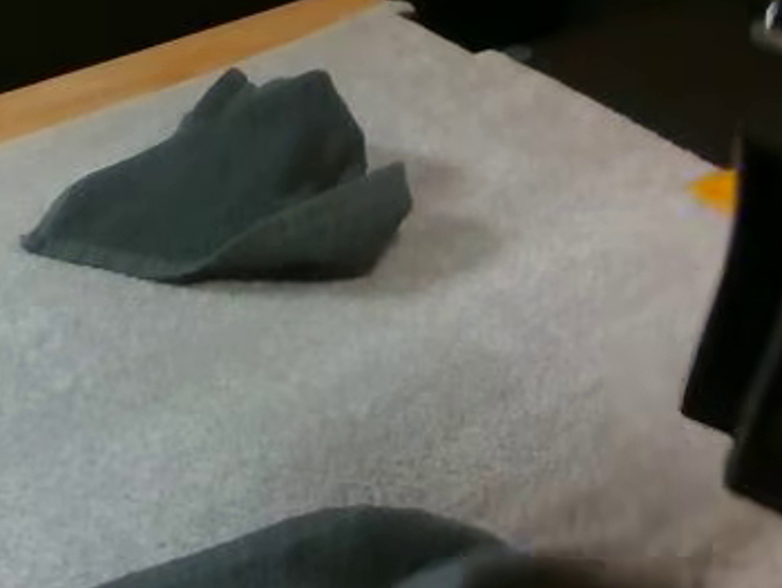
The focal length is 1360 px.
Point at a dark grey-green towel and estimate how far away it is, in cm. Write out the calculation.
Position in the image: (262, 186)
Endpoints: (82, 179), (404, 172)
Apparent size = √((404 - 82)² + (179 - 172)²) = 322 px
Physical size ≈ 17.2 cm
Depth = focal length × physical size / apparent size = 1360 × 17.2 / 322 = 72.6 cm
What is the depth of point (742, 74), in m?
0.87
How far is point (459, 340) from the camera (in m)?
0.66
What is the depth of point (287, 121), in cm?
73.3
